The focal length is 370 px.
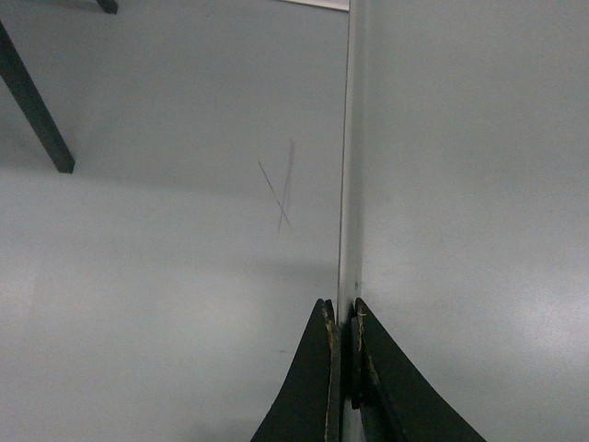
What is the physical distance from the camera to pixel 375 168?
0.399ft

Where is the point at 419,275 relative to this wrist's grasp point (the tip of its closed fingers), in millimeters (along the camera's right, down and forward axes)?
(25, -9, 8)

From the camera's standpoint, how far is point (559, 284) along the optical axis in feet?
0.380

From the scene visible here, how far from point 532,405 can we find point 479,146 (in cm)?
8.3

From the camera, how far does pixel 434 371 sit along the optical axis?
9.4 centimetres

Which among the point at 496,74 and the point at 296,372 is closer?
the point at 296,372

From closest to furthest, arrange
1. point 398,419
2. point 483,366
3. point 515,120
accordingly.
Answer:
1. point 398,419
2. point 483,366
3. point 515,120

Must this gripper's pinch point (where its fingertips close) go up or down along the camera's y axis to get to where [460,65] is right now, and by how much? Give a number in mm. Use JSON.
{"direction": "up", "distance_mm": 82}

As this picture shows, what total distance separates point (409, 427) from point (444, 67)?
121 mm

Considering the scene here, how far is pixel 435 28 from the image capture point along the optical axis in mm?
135

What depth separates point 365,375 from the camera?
0.261 feet

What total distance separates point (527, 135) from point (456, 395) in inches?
3.64

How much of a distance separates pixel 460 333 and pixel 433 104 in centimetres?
7.8

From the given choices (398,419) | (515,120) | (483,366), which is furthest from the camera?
(515,120)

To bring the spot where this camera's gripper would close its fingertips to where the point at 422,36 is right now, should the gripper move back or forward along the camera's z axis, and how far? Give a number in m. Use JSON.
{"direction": "forward", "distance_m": 0.033}

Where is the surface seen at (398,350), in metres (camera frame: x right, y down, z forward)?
(0.020, 0.026, 0.078)

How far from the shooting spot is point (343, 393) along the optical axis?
8.1cm

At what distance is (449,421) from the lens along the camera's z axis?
62mm

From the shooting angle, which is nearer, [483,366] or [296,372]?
[296,372]

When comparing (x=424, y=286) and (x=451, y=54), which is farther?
(x=451, y=54)

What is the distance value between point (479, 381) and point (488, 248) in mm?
40

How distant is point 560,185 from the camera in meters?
0.126

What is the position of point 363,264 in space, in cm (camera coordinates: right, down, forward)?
(1.9, 1.2, 11.7)

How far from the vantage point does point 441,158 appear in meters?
0.123

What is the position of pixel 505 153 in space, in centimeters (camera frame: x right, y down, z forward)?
(7.0, -2.6, 12.8)

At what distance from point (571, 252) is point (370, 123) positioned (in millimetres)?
78

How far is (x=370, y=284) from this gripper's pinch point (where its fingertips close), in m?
0.018
